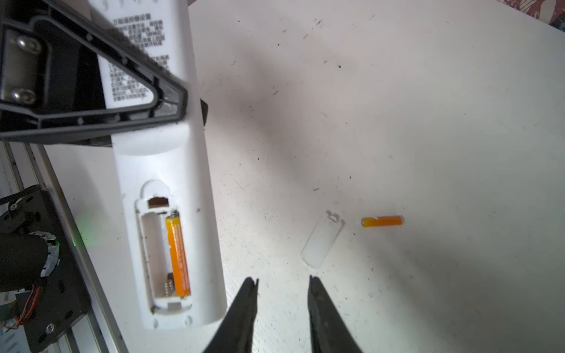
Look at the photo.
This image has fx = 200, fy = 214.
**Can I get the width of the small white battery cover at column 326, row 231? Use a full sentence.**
The width across the small white battery cover at column 326, row 231 works out to 2.6 centimeters.

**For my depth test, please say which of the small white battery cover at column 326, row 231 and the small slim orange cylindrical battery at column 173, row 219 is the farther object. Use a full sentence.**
Given the small white battery cover at column 326, row 231 and the small slim orange cylindrical battery at column 173, row 219, the farther one from the lens is the small white battery cover.

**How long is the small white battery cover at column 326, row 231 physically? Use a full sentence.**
The physical length of the small white battery cover at column 326, row 231 comes to roughly 6.5 centimeters.

